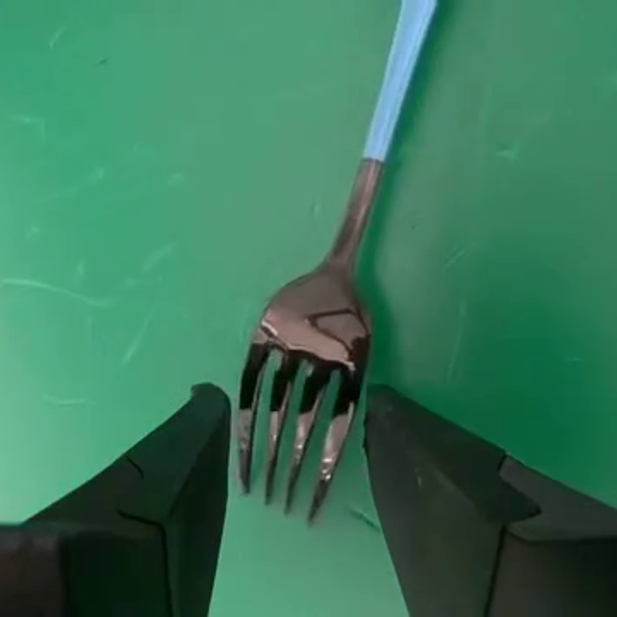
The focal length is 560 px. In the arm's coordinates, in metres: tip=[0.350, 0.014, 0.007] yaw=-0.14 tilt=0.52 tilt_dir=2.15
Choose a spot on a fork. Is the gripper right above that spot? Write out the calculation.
Fork: pixel (312, 386)
Spot straight below the gripper: (310, 408)
Gap right in the picture ≈ 0.001 m
Gap up in the picture ≈ 0.004 m
Picture right, in the arm's axes = (cos(yaw), sin(yaw)) = (cos(-0.14), sin(-0.14)) = (0.990, -0.140)
Picture up, in the arm's axes = (-sin(yaw), cos(yaw)) = (0.140, 0.990)
Move = gap right × picture right + gap up × picture up = 0.001 × (0.990, -0.140) + 0.004 × (0.140, 0.990) = (0.002, 0.004) m
Target = tip + move = (0.350, 0.014) + (0.002, 0.004) = (0.352, 0.018) m
Length of the move = √(0.002² + 0.004²) = 0.004 m
Lined up (within 0.02 m)? 0.004 < 0.02, so yes
